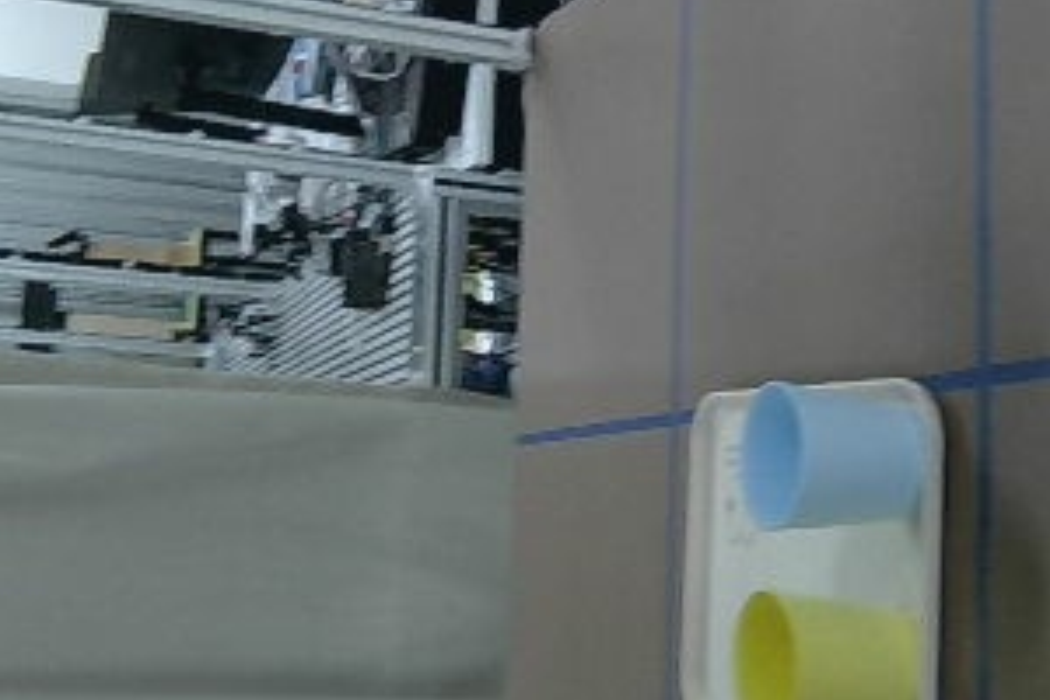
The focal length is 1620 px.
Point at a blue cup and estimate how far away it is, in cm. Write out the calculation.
Pixel: (831, 456)
Endpoints: (743, 455), (925, 455)
Apparent size = 925 - 743 = 182 px
Actual size ≈ 9.6 cm
Distance from the camera = focal length × actual size / apparent size = 1620 × 9.6 / 182 = 85.5 cm
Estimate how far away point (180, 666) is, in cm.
195.9
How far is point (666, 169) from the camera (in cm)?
123.1
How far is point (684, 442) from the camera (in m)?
1.16
